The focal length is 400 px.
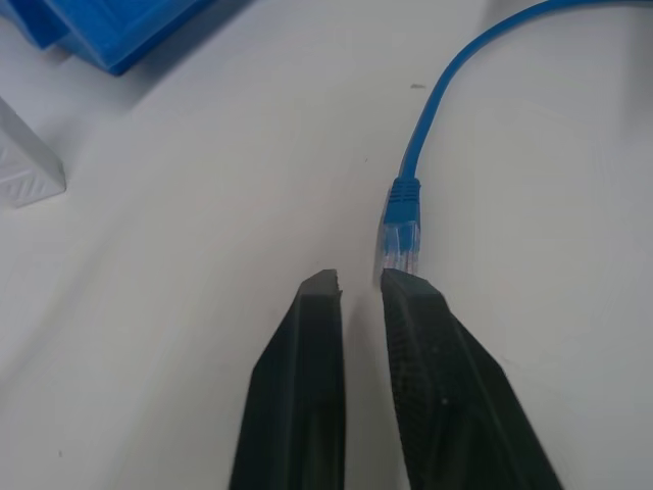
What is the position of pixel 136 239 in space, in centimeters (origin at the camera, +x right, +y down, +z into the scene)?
(-7.0, -0.3, 14.8)

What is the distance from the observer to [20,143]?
0.13m

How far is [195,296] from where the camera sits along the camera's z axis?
0.13 metres

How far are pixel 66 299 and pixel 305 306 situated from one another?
4.16 inches

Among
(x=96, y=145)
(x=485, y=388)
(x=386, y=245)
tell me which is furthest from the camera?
(x=96, y=145)

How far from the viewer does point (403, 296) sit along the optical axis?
78mm

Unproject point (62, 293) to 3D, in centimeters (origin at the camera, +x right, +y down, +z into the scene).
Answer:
(-9.2, 1.6, 13.9)

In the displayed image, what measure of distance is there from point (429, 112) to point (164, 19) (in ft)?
0.37

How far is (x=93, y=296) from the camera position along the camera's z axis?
0.451 ft

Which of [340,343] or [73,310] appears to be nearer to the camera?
[340,343]

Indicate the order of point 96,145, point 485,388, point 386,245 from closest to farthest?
point 485,388
point 386,245
point 96,145

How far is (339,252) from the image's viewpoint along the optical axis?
135mm

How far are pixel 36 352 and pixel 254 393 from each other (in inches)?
4.19

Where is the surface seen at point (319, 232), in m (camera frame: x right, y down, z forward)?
(-0.002, -0.005, 0.140)

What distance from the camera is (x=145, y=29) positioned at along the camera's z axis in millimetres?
155

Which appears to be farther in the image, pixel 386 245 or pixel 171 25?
pixel 171 25

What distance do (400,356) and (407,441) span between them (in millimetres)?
15

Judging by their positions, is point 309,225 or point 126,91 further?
point 126,91

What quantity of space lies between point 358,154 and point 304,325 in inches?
3.89

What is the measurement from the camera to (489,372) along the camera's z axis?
0.06 m

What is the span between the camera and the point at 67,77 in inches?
7.44

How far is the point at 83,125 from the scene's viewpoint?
0.18 m
